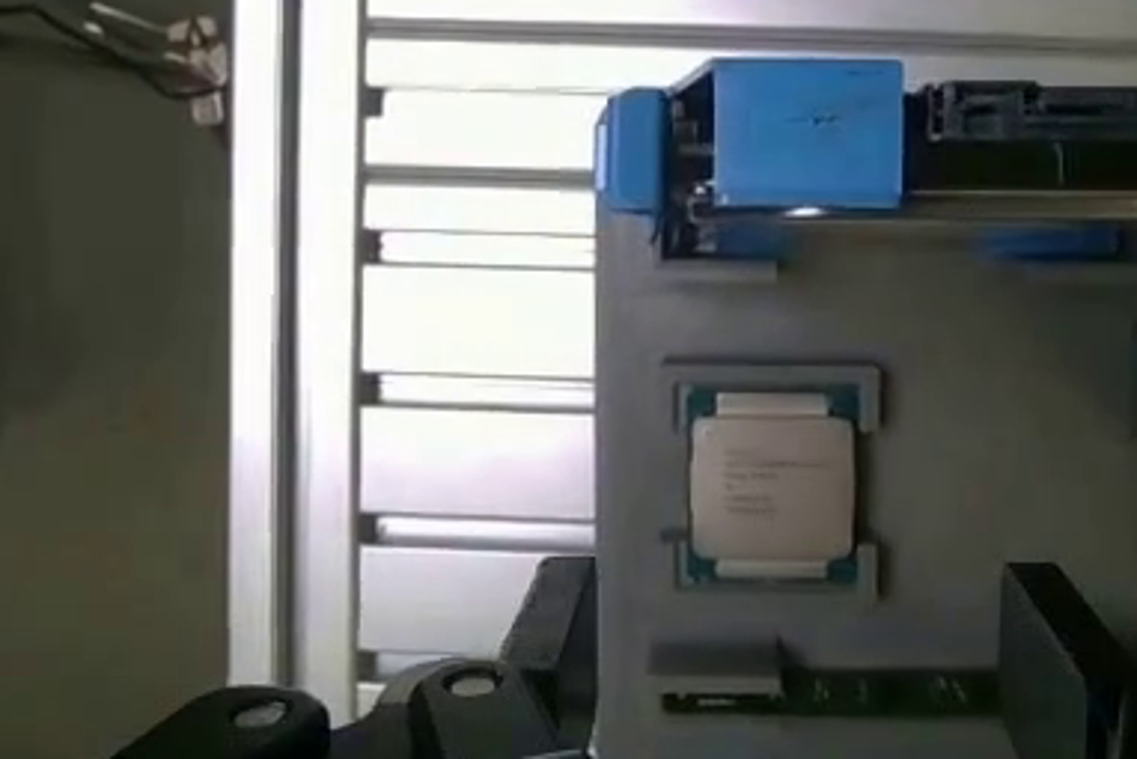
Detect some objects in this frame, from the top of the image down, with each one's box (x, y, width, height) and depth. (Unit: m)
- gray plastic block: [661, 360, 220, 72], 0.308 m
- gray plastic block: [664, 527, 217, 77], 0.308 m
- green RAM module: [661, 664, 339, 56], 0.310 m

